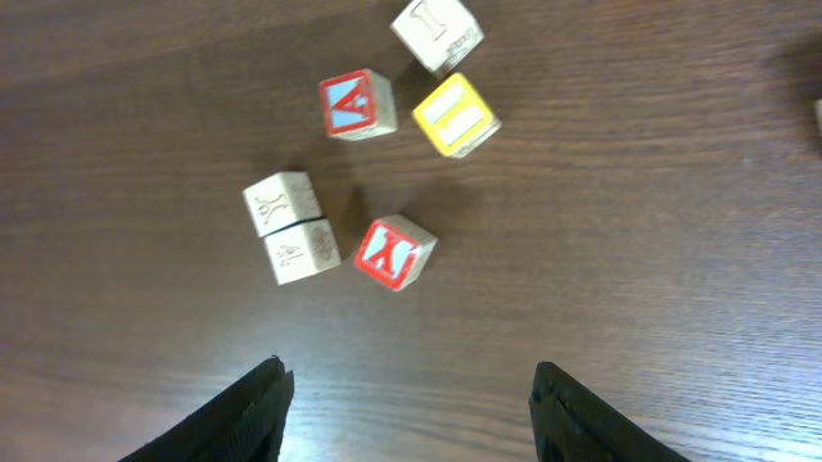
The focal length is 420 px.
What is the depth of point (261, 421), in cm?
7.9
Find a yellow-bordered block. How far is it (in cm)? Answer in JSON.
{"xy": [457, 121], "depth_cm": 20.3}
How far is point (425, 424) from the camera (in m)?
0.264
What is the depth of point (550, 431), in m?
0.083
